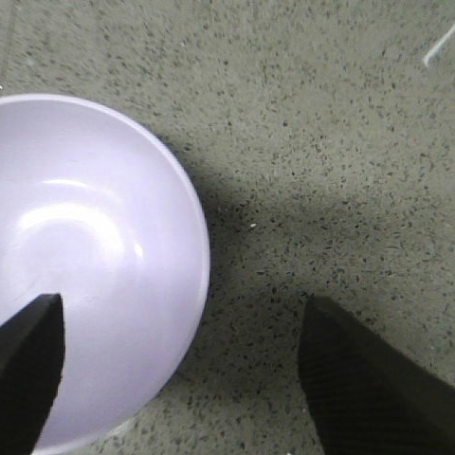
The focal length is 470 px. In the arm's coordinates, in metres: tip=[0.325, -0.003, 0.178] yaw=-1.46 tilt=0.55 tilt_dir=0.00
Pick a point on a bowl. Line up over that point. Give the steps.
Bowl: at (26, 196)
Going straight down, the gripper lands at: (171, 317)
Offset right in the picture ≈ -0.068 m
Offset up in the picture ≈ 0.055 m
Picture right, in the arm's axes = (cos(yaw), sin(yaw)) = (cos(-1.46), sin(-1.46)) = (0.111, -0.994)
Picture up, in the arm's axes = (-sin(yaw), cos(yaw)) = (0.994, 0.111)
Move = offset right · picture right + offset up · picture up = -0.068 · (0.111, -0.994) + 0.055 · (0.994, 0.111) = (0.047, 0.074) m
New position = tip + move = (0.325, -0.003) + (0.047, 0.074) = (0.372, 0.071) m
Distance to move = √(0.047² + 0.074²) = 0.088 m
Already lined up (within 0.02 m)? 0.088 ≥ 0.02, so no
